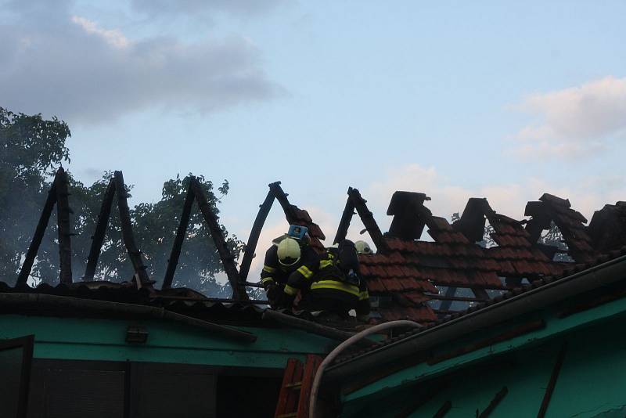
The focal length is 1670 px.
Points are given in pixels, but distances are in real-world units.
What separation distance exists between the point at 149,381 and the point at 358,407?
2563mm

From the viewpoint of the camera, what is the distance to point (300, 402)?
1373cm

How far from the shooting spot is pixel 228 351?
17172 mm

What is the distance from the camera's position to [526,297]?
11187 mm

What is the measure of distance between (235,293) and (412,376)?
1150 centimetres

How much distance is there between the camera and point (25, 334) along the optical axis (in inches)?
600

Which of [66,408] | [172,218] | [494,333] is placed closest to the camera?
[494,333]

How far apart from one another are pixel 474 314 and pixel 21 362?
402cm

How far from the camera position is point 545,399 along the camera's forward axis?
11523mm

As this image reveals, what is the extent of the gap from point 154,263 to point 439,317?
167ft

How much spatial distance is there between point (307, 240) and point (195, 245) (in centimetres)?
5366

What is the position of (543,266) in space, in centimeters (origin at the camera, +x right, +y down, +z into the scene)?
(389, 97, 2812)

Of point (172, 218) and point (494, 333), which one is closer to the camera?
point (494, 333)

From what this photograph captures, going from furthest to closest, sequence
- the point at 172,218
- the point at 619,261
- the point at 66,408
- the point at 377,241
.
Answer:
the point at 172,218
the point at 377,241
the point at 66,408
the point at 619,261

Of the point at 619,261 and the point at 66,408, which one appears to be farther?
the point at 66,408

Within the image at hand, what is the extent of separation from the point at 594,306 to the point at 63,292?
6.15 metres

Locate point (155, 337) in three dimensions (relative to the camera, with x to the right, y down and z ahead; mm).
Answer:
(-1559, 1273, 16469)

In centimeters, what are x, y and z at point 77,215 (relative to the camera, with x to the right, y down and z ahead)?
(-1029, 29, 7287)

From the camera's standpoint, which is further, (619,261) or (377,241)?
(377,241)

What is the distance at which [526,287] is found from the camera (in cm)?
1137

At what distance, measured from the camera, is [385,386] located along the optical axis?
1360 centimetres

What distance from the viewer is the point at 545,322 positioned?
11461 mm

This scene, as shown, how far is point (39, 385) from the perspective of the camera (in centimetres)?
1512
